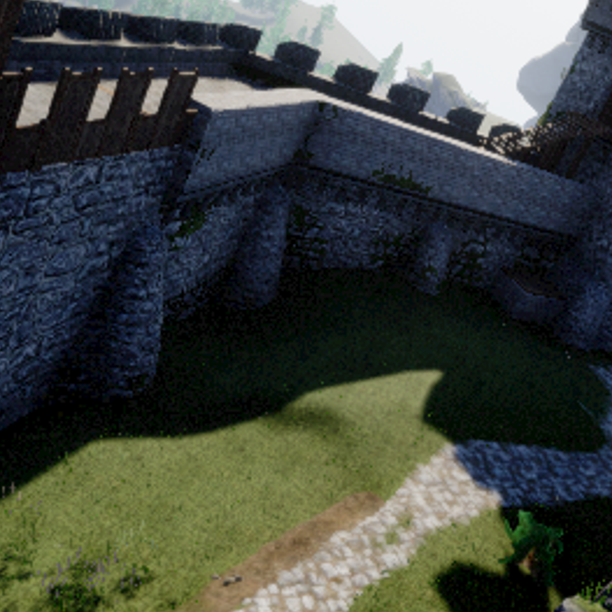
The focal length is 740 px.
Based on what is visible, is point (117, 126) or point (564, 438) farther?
point (564, 438)

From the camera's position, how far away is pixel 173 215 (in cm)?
2314

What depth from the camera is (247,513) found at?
769 inches

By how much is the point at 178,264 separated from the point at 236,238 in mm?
3989

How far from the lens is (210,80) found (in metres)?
27.7

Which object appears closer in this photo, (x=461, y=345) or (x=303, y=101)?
(x=303, y=101)

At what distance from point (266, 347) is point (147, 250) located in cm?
737

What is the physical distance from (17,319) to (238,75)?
1531 centimetres

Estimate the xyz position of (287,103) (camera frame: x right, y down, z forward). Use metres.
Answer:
(-0.54, -6.87, 24.81)

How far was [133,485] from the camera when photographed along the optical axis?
20051 mm

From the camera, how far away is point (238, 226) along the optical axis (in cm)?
2849

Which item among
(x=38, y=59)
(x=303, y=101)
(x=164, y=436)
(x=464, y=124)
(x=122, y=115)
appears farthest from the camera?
(x=464, y=124)

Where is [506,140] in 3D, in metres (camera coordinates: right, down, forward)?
(9.56, -7.92, 33.83)

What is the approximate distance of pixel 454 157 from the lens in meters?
31.0

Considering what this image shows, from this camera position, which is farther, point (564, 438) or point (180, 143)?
point (564, 438)

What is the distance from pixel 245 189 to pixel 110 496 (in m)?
11.6

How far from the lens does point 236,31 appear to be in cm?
2894

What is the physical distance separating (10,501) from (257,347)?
10671 mm

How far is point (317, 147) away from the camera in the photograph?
93.9ft

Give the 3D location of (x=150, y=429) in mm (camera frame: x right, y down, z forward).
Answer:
(-4179, 3310, 22592)

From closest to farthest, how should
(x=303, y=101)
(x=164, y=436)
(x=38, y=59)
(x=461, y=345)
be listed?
(x=38, y=59), (x=164, y=436), (x=303, y=101), (x=461, y=345)

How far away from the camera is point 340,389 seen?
2527 centimetres

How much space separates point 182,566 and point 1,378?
655 centimetres
